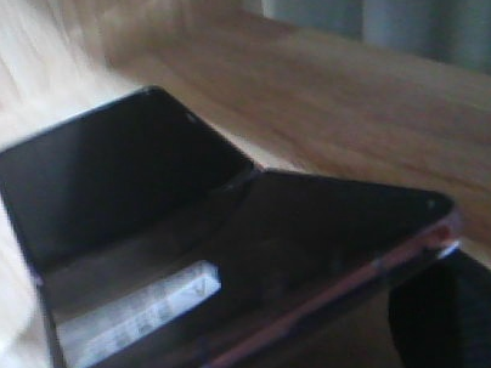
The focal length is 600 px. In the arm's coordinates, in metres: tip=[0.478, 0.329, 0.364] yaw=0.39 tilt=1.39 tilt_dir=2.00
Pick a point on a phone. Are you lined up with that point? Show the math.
Phone: pixel (180, 258)
Where the gripper would land if lowered straight down: (195, 272)
Offset right in the image ≈ -0.003 m
Offset up in the image ≈ 0.008 m
Image right, in the arm's axes = (cos(yaw), sin(yaw)) = (cos(0.39), sin(0.39)) = (0.925, 0.380)
Image up, in the arm's axes = (-sin(yaw), cos(yaw)) = (-0.380, 0.925)
Move = offset right × image right + offset up × image up = -0.003 × (0.925, 0.380) + 0.008 × (-0.380, 0.925) = (-0.006, 0.006) m
New position = tip + move = (0.478, 0.329) + (-0.006, 0.006) = (0.472, 0.335) m
Length of the move = √((-0.006)² + 0.006²) = 0.008 m
Lined up (within 0.02 m)? 0.008 < 0.02, so yes
